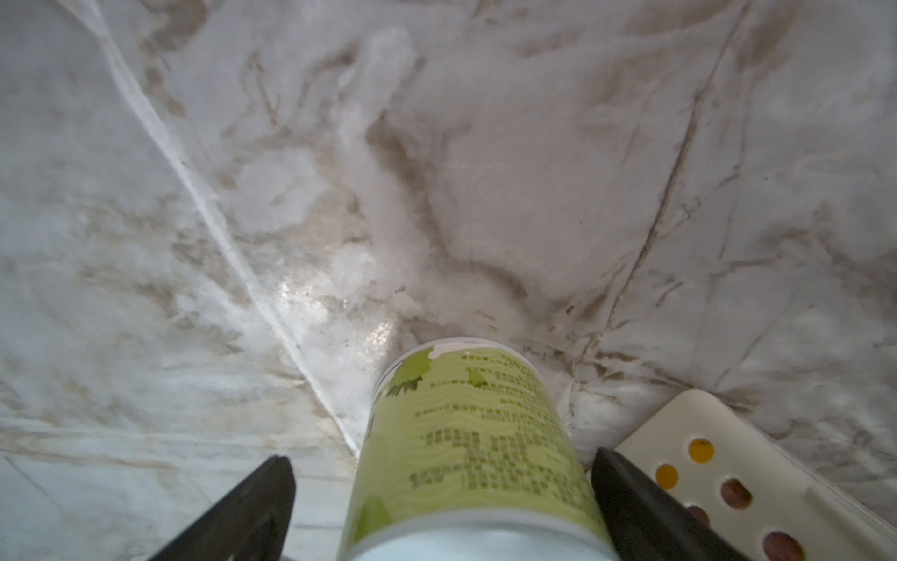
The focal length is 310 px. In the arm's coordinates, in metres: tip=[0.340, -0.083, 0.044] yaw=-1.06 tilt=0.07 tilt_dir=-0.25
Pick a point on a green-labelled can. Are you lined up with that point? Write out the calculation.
Green-labelled can: at (466, 451)
Going straight down, the gripper lands at: (439, 391)
Offset right in the picture ≈ 0.004 m
Offset up in the picture ≈ 0.028 m, after correcting for the viewing angle (in raw pixels, the point is below the landing spot)
Picture right, in the arm's axes = (cos(yaw), sin(yaw)) = (cos(-1.06), sin(-1.06)) = (0.489, -0.872)
Picture up, in the arm's axes = (-sin(yaw), cos(yaw)) = (0.872, 0.489)
Move = offset right * picture right + offset up * picture up = 0.004 * (0.489, -0.872) + 0.028 * (0.872, 0.489) = (0.026, 0.010) m
Goal = tip + move = (0.340, -0.083) + (0.026, 0.010) = (0.366, -0.073) m
Distance to move = sqrt(0.026^2 + 0.010^2) = 0.028 m
Lined up (within 0.02 m)? 0.028 >= 0.02, so no
